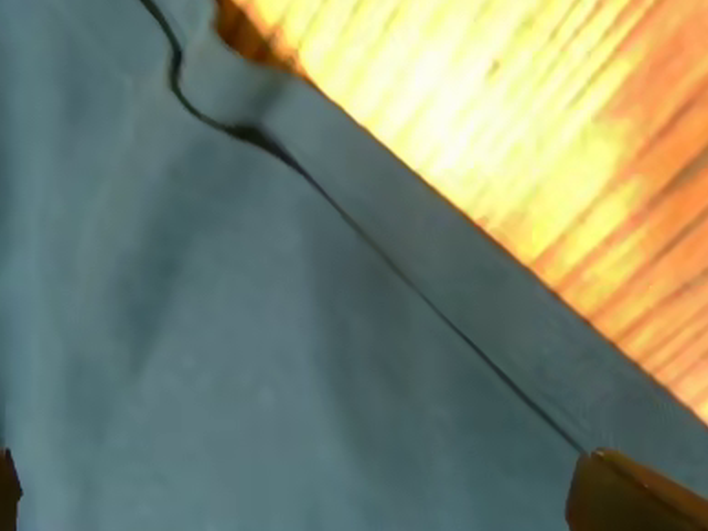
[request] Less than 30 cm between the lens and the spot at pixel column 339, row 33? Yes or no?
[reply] yes
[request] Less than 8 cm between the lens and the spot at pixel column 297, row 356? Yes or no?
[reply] no
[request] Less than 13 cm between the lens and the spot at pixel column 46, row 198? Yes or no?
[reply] no
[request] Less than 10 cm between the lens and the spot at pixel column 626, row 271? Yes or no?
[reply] no
